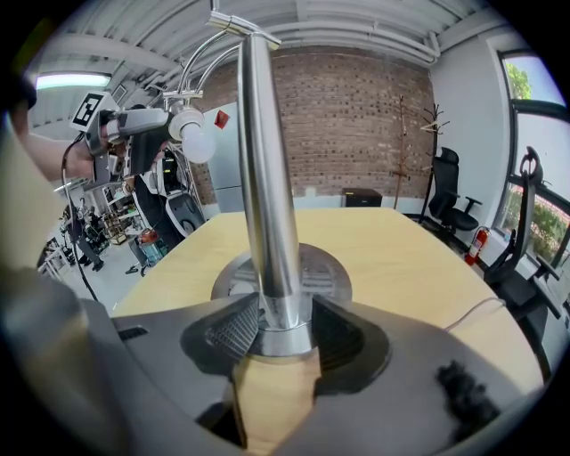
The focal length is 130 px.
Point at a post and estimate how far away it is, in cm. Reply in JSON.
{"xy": [265, 185], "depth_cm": 7.9}
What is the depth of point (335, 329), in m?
0.069
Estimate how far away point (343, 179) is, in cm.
174.0
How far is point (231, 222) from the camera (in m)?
0.371
